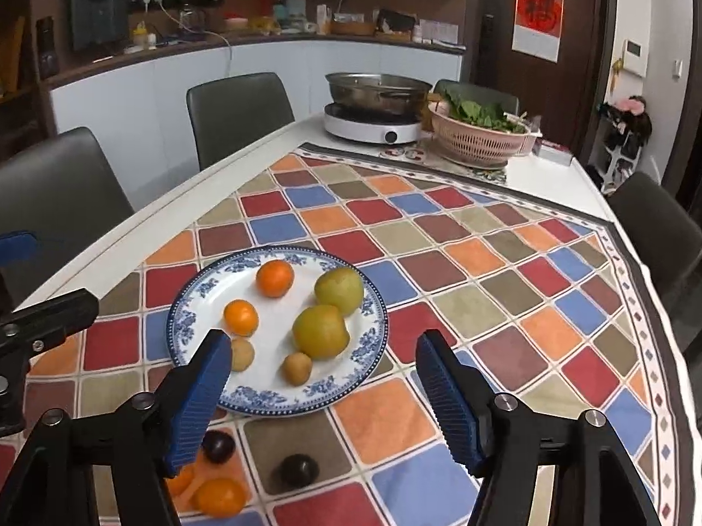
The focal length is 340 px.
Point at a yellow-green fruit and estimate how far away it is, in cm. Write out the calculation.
Location: (320, 332)
Edges: (311, 307), (328, 359)
Span in the image = √((328 − 311)² + (359 − 307)²) = 55 px
Real span ≈ 4.7 cm
Distance from the camera = focal length × real span ÷ span in the image = 340 × 4.7 ÷ 55 = 29.1 cm
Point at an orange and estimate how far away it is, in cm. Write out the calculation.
Location: (274, 278)
Edges: (275, 259), (275, 297)
Span in the image = 297 − 259 = 38 px
Real span ≈ 3.8 cm
Distance from the camera = focal length × real span ÷ span in the image = 340 × 3.8 ÷ 38 = 34.0 cm
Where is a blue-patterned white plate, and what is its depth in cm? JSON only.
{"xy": [256, 391], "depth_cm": 25.5}
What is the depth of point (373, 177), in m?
0.614
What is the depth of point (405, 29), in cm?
167.0
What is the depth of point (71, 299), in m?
0.110
